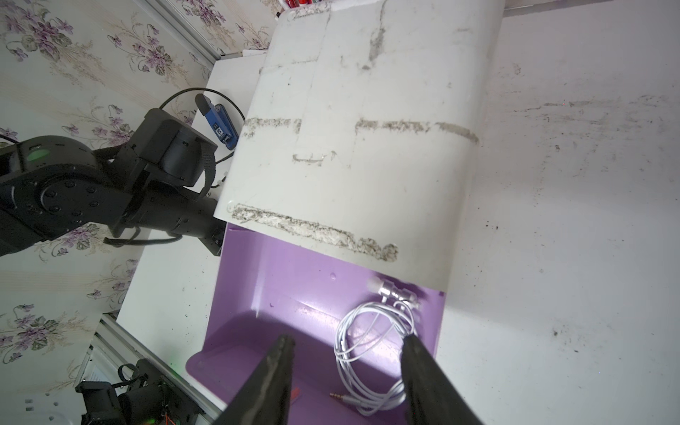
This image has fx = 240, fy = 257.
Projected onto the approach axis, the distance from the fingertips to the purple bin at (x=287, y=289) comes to 122 mm.
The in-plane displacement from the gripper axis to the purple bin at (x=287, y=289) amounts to 58 mm left and 88 mm down.
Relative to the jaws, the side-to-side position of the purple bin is 58 mm left.
